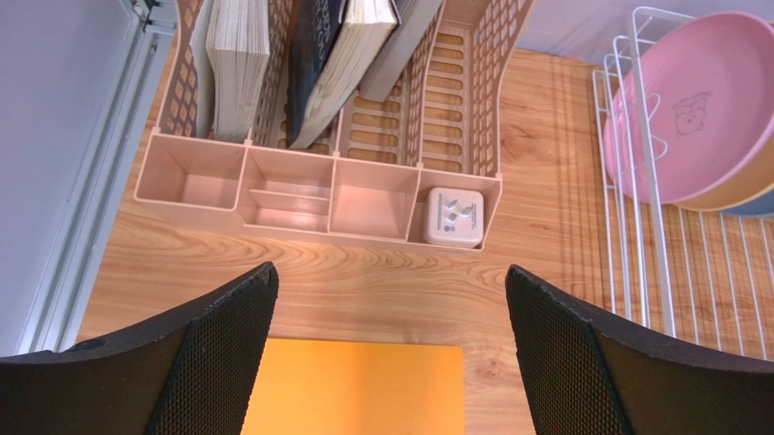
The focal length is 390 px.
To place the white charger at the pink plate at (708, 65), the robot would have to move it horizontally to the right in the image.
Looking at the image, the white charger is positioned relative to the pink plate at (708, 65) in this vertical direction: down.
